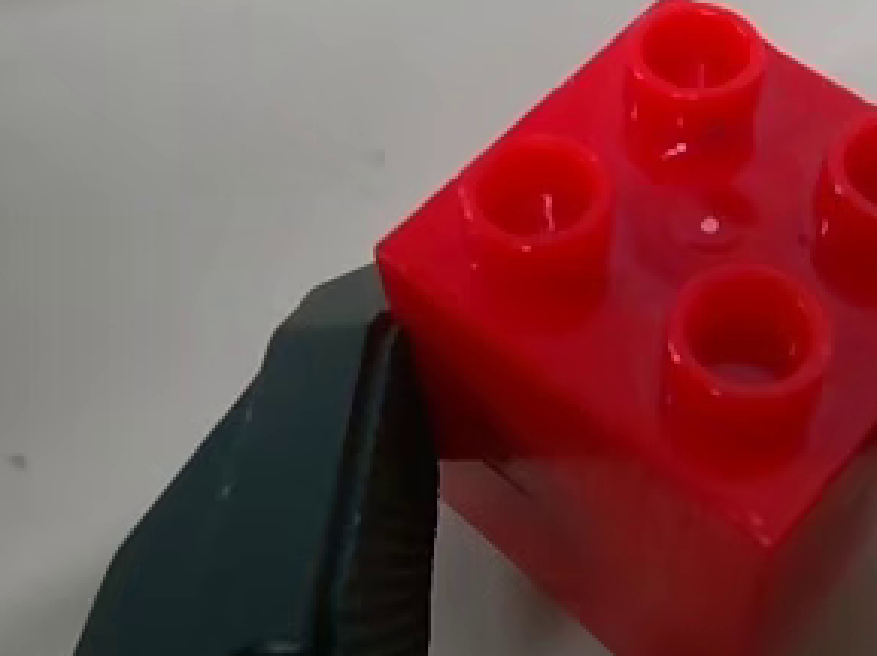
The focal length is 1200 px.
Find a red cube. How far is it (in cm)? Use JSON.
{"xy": [684, 311], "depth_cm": 7.2}
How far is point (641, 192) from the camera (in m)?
0.085
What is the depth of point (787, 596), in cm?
7.9
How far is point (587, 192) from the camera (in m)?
0.081
